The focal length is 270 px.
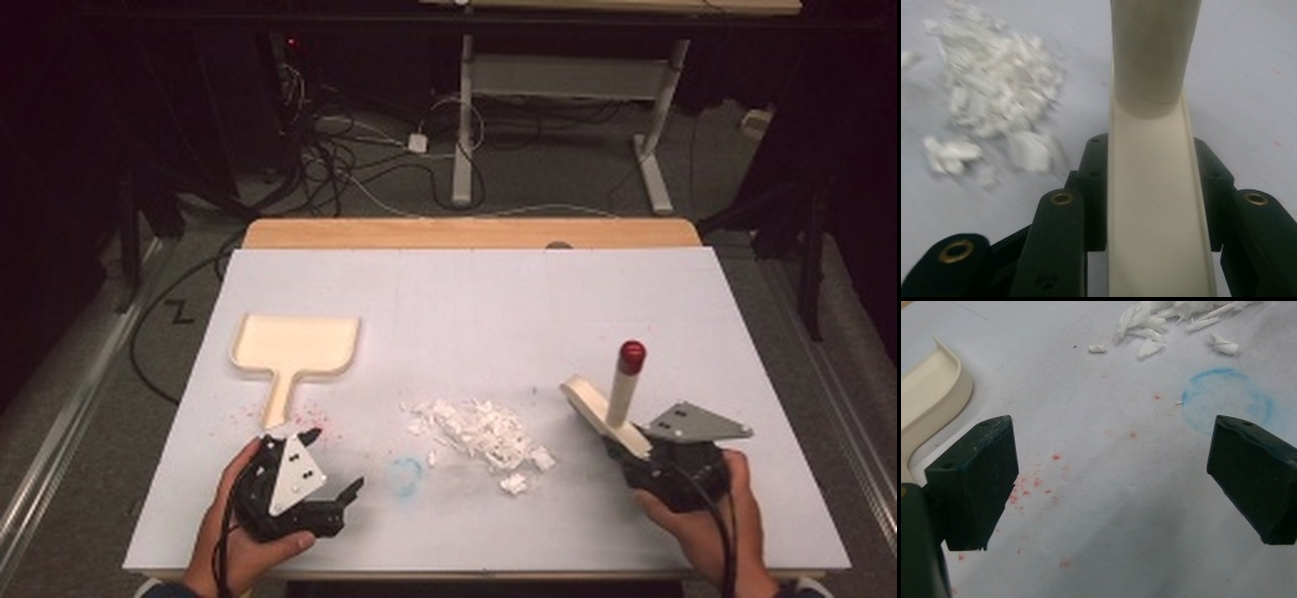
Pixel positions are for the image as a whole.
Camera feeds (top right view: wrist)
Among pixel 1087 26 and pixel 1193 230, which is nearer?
pixel 1193 230

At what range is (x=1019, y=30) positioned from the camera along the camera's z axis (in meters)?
0.247

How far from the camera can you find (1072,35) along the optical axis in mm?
246

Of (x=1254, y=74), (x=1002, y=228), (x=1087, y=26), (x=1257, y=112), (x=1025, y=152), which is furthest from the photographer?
(x=1087, y=26)

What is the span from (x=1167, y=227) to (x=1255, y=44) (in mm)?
253

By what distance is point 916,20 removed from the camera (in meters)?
0.251

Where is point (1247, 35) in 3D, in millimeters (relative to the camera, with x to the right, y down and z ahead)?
(148, -113, 254)

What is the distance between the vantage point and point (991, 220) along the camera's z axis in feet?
0.519

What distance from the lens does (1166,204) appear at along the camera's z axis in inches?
2.93

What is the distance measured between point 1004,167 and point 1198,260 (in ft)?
0.459

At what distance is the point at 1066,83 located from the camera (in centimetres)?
21.4

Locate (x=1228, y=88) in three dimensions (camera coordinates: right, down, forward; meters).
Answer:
(0.108, -0.050, 0.216)

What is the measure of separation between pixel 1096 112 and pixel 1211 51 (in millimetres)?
128

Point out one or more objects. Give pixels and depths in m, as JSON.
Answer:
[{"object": "brush", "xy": [1158, 204], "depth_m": 0.075}]

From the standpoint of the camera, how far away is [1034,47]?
235 mm

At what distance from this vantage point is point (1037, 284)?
0.163 feet

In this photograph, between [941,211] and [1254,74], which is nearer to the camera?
[941,211]

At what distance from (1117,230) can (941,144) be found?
0.158m
